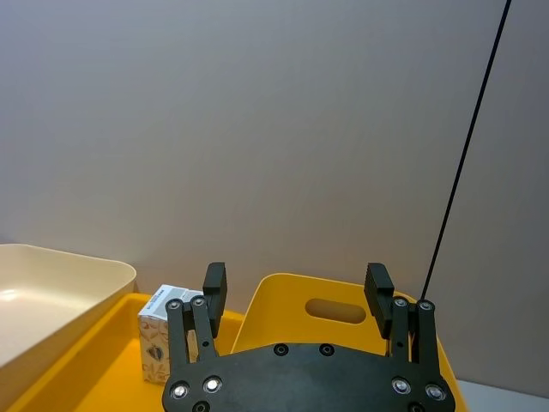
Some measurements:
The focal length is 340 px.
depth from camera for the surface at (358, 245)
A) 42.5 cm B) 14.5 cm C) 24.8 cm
A
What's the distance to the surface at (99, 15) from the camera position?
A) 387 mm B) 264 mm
A
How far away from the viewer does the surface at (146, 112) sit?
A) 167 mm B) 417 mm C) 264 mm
B
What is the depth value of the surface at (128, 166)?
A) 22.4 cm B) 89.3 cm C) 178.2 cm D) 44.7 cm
D
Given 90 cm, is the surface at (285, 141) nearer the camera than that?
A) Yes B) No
A
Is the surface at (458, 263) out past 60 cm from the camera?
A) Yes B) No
B
